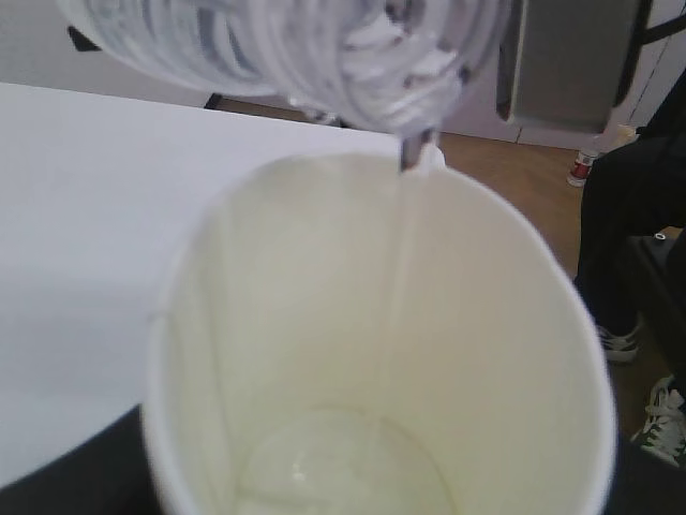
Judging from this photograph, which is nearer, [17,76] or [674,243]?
[674,243]

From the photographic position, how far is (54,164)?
39.4 cm

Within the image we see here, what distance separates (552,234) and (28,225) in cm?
165.2

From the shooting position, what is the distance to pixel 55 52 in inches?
34.90

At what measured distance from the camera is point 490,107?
2164 mm

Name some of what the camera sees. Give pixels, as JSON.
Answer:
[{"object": "cup", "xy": [374, 354]}]

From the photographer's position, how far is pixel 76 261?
0.317m

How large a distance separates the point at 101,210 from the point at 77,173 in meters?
0.053

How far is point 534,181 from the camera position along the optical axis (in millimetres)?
1993

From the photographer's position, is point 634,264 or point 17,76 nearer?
point 634,264

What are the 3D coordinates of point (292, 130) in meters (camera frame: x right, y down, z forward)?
(-0.047, -0.101, 0.487)

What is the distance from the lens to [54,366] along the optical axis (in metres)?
0.258

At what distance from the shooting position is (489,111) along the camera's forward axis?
217.4 cm

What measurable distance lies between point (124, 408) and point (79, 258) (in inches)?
4.55

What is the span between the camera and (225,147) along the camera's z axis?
448 mm

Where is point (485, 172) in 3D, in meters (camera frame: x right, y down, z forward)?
(0.538, -0.257, 2.003)

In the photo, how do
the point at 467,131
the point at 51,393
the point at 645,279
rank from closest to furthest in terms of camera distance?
the point at 51,393
the point at 645,279
the point at 467,131

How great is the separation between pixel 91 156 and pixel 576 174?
6.453 feet
